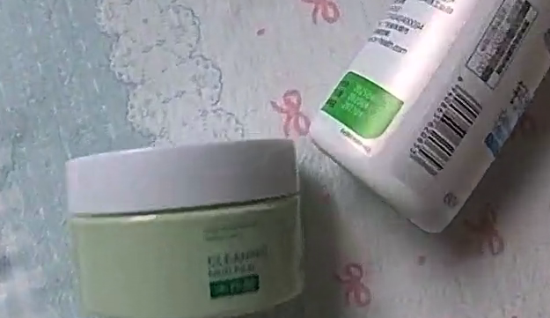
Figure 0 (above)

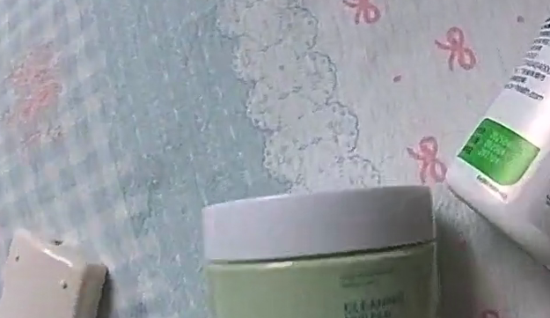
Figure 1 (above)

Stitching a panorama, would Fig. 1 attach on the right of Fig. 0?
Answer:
no
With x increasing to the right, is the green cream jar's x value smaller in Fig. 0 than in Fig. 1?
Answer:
yes
